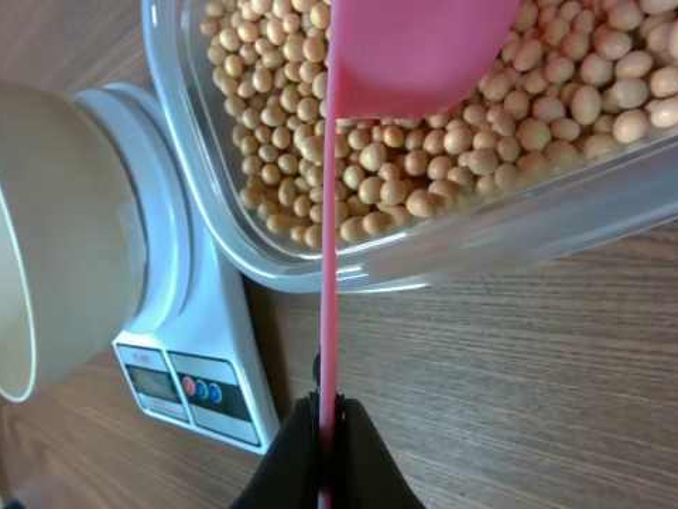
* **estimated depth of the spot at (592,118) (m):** 0.131
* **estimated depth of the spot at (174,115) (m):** 0.200
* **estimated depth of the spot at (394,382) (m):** 0.202
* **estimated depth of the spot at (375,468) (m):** 0.064
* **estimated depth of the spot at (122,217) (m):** 0.208
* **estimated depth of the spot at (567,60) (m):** 0.131
